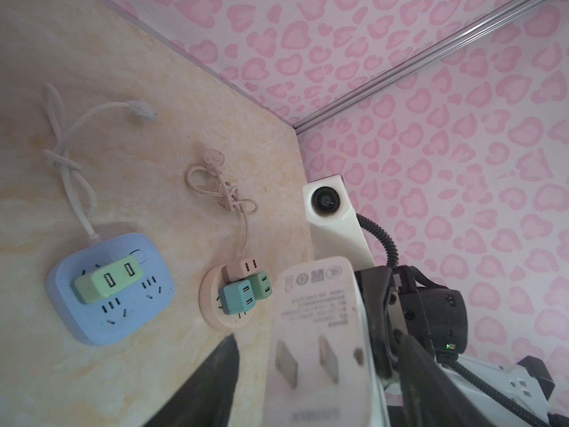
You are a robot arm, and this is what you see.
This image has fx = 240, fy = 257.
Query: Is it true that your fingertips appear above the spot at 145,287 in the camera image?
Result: Nope.
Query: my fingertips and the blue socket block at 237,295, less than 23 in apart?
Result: Yep.
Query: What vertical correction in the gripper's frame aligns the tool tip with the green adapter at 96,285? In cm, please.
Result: The TCP, moving up or down in the end effector's frame to center on the green adapter at 96,285, needs to go 6.3 cm down.
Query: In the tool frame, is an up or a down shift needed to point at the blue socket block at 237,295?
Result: In the tool frame, pointing straight at the blue socket block at 237,295 requires the gripper to move down.
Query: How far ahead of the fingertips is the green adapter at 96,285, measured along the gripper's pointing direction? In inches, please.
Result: Measured along the approach axis, the fingertips are short of the green adapter at 96,285 by 4.2 in.
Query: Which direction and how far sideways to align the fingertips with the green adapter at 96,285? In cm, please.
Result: Taken left-right from the claw, the green adapter at 96,285 is located 19.5 cm to the left.
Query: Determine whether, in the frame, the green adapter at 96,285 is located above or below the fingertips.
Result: In the frame, the green adapter at 96,285 is above the fingertips.
